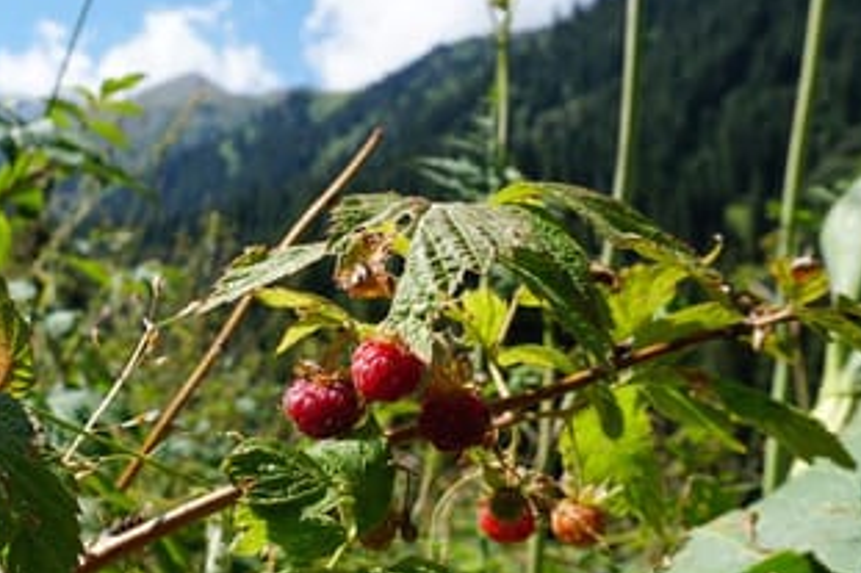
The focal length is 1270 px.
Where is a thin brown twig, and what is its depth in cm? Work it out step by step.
Position in the image: (239, 316)
Edges: (117, 488), (377, 128)
Size in the image = sqrt((377 - 117)**2 + (488 - 128)**2) = 444 px
Actual size ~ 7.7 cm
Distance from the camera = focal length * actual size / size in the image = 1270 * 7.7 / 444 = 22.0 cm
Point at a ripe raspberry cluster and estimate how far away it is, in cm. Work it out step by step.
Position in the image: (386, 383)
Edges: (289, 386), (488, 411)
Size in the image = sqrt((488 - 289)**2 + (411 - 386)**2) = 201 px
Actual size ~ 3.1 cm
Distance from the camera = focal length * actual size / size in the image = 1270 * 3.1 / 201 = 19.6 cm
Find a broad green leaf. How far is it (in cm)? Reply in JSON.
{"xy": [856, 513], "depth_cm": 28.2}
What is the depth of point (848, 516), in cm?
28.2
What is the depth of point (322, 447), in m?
0.196
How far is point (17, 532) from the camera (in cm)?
15.4
